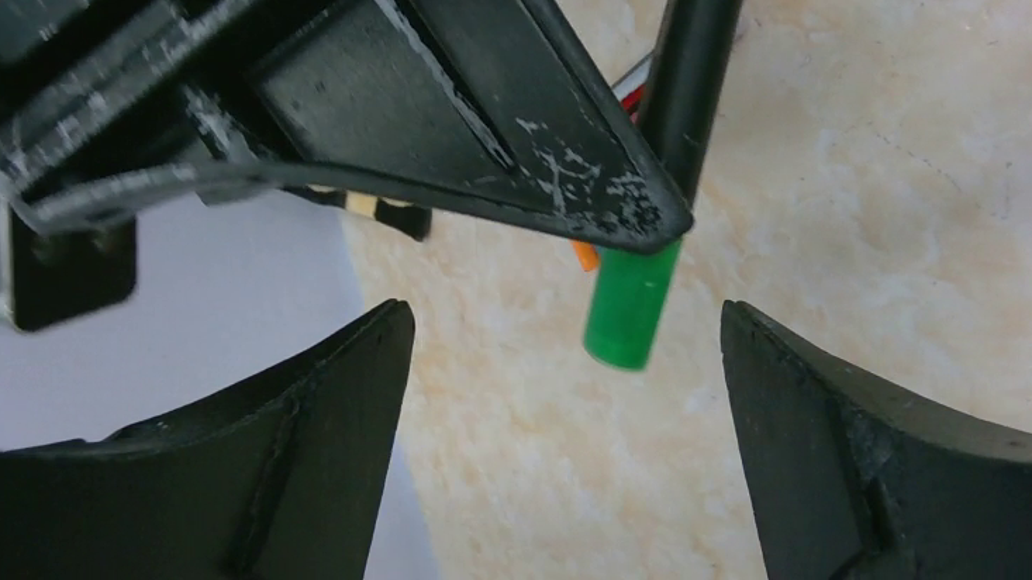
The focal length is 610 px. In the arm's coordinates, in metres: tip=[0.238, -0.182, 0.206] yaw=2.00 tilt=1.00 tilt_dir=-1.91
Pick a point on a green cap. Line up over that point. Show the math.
Green cap: pixel (632, 276)
Going straight down, the gripper lands at: (884, 216)
Error right in the picture ≈ 0.024 m, ignoring height (the point only appears left of the landing spot because of the viewpoint)
Error up in the picture ≈ 0.018 m, ignoring height (the point only appears below the landing spot because of the viewpoint)
Picture right, in the arm's axes = (cos(yaw), sin(yaw)) = (cos(2.00), sin(2.00)) = (-0.416, 0.909)
Picture up, in the arm's axes = (-sin(yaw), cos(yaw)) = (-0.909, -0.416)
Move = error right × picture right + error up × picture up = 0.024 × (-0.416, 0.909) + 0.018 × (-0.909, -0.416) = (-0.026, 0.014) m
Goal = tip + move = (0.238, -0.182) + (-0.026, 0.014) = (0.212, -0.168) m
Distance to move = √((-0.026)² + 0.014²) = 0.030 m
Lined up already (within 0.02 m)? 0.030 ≥ 0.02, so no
